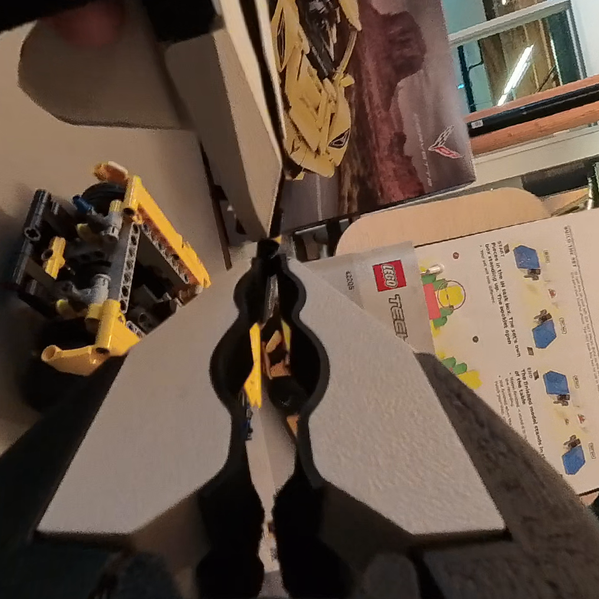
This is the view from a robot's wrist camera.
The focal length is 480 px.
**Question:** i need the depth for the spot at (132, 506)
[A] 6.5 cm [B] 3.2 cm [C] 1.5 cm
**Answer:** A

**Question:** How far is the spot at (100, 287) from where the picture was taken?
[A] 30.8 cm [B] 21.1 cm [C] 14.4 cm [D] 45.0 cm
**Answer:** B

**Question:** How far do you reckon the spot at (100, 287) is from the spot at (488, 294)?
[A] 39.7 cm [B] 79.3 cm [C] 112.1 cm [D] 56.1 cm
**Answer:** A

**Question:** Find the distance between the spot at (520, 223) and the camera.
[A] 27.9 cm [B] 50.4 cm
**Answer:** B

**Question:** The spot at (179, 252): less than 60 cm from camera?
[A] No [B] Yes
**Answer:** B

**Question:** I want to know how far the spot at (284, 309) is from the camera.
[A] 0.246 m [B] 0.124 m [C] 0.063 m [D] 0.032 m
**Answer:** B

